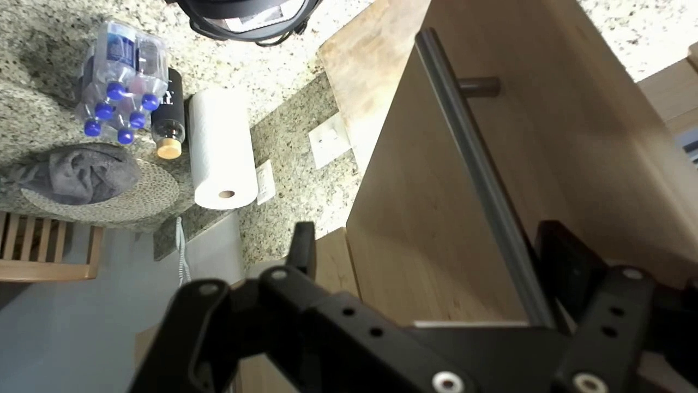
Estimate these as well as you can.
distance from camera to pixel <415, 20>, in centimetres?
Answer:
Approx. 86.9 centimetres.
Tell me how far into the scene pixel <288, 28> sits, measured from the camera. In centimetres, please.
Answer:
Approx. 66.0 centimetres.
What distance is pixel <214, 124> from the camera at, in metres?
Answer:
Approx. 1.029 metres.
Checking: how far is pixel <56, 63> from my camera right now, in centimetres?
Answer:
Approx. 89.6 centimetres.
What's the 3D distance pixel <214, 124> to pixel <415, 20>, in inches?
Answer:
Approx. 21.8 inches.
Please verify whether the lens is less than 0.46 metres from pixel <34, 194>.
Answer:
No.
